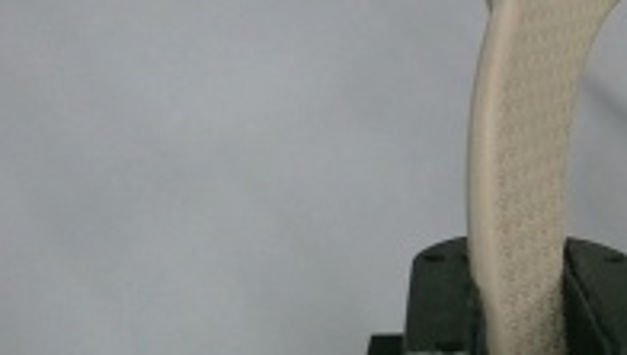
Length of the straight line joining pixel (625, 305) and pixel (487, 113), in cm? 2.9 centimetres.
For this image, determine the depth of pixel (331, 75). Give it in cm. 20.4 centimetres.
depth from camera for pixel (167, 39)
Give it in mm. 212 millimetres.
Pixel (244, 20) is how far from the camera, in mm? 217 millimetres.
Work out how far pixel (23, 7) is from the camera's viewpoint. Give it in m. 0.221 metres.
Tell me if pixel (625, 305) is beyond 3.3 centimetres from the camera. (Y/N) Y.
